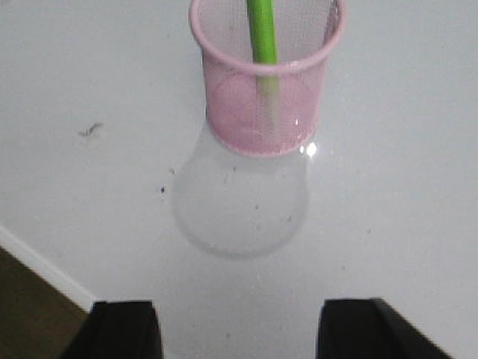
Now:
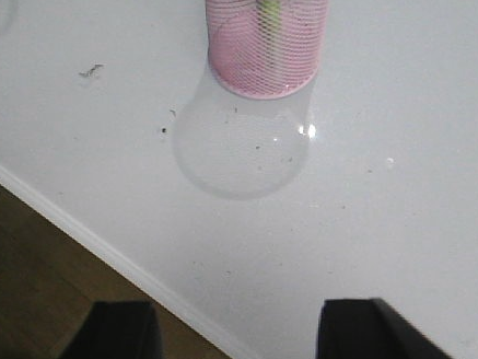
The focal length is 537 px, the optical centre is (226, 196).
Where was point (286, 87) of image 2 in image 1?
[284, 145]
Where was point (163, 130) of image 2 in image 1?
[162, 190]
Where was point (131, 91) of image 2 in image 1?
[131, 149]
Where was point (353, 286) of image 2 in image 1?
hidden
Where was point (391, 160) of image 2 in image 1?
[389, 220]
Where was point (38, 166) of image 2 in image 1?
[39, 227]
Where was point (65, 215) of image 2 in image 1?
[65, 277]
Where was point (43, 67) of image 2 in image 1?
[44, 124]
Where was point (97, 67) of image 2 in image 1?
[97, 126]
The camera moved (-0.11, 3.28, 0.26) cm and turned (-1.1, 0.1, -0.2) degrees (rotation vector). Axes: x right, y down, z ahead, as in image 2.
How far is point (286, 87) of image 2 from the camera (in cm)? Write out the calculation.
Same point in image 1: (284, 145)
Lens distortion: small
With the camera's turn undone = (284, 145) rotated by (1.1, -0.1, 0.2) degrees = (283, 135)
Shift in y = 135 - 87 = 48 px
Pixels from centre = 135 - 196 = -61 px
Depth = (focal length * move down - pixels from centre * move ahead) / shift = (537 * 3.28 - (-61) * 0.26) / 48 = (1761.36 - (-15.86)) / 48 = 1777.22 / 48 = 37.0 cm
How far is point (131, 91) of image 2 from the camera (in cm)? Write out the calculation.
Same point in image 1: (131, 149)
Lens distortion: small
With the camera's turn undone = (131, 149) rotated by (1.1, -0.1, 0.2) degrees = (130, 138)
Shift in y = 138 - 91 = 47 px
Pixels from centre = 138 - 196 = -58 px
Depth = (focal length * move down - pixels from centre * move ahead) / shift = (537 * 3.28 - (-58) * 0.26) / 47 = (1761.36 - (-15.08)) / 47 = 1776.44 / 47 = 37.8 cm
